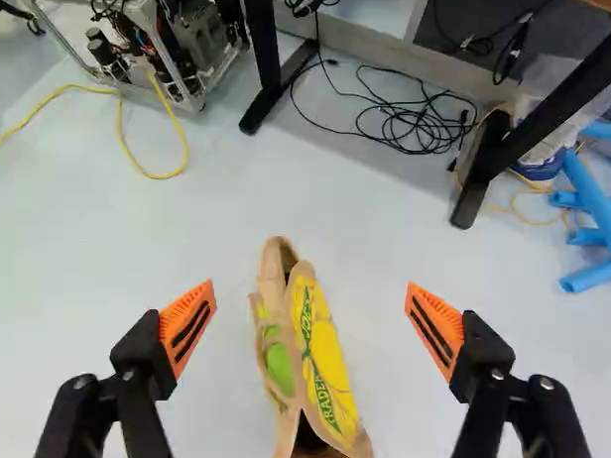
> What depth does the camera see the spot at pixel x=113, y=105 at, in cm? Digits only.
104.9
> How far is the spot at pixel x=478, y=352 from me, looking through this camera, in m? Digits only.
0.111
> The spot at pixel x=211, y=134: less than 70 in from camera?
yes
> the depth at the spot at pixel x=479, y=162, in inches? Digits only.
33.1
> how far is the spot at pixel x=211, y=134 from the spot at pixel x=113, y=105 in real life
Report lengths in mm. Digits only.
480
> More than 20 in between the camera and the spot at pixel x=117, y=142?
yes
